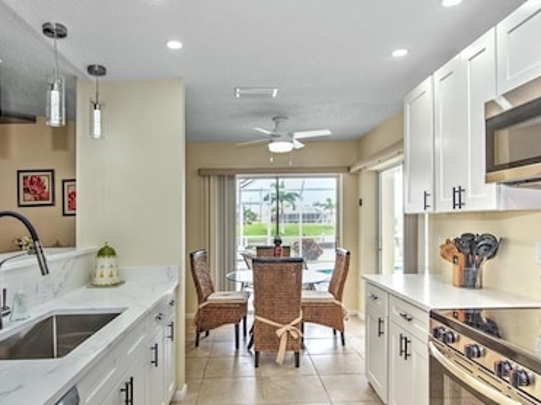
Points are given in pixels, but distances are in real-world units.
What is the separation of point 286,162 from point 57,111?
3.97 metres

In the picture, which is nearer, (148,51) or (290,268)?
(148,51)

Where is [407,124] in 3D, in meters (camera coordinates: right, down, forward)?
(1.09, -0.62, 3.19)

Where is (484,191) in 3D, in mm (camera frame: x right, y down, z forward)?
(1164, -55, 2185)

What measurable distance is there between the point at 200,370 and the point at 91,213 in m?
1.78

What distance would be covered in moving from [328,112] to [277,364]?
2688mm

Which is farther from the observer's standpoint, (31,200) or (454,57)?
(31,200)

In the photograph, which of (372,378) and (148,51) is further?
(372,378)

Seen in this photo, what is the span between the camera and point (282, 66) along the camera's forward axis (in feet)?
9.53

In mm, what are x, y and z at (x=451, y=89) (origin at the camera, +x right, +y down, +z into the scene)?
(1122, -701, 2512)

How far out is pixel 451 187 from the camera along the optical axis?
252cm

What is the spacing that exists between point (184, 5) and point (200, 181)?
381 cm

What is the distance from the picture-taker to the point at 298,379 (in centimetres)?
345

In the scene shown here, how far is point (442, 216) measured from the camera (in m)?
3.47

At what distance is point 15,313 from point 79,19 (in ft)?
5.28

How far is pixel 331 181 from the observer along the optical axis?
6.10 m

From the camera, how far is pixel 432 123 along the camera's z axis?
9.05 ft

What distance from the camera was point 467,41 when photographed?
255cm

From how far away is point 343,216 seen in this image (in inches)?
231

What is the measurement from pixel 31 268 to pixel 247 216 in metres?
4.16

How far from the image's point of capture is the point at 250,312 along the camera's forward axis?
5.69 metres

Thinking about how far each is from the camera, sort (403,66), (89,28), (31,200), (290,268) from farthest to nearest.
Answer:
(31,200) → (290,268) → (403,66) → (89,28)

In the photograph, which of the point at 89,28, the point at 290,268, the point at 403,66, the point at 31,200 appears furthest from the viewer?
the point at 31,200
